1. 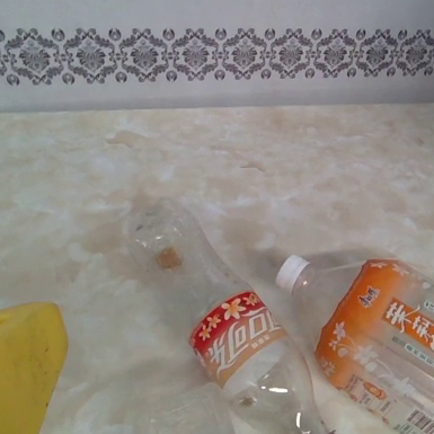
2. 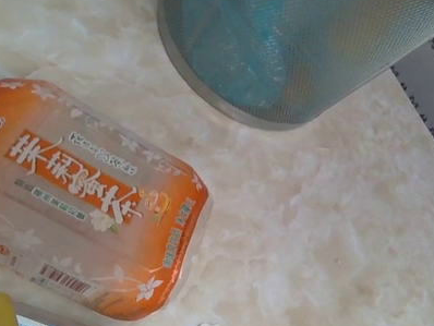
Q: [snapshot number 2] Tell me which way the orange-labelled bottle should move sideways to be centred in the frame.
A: Right.
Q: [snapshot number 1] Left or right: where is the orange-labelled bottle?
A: Right.
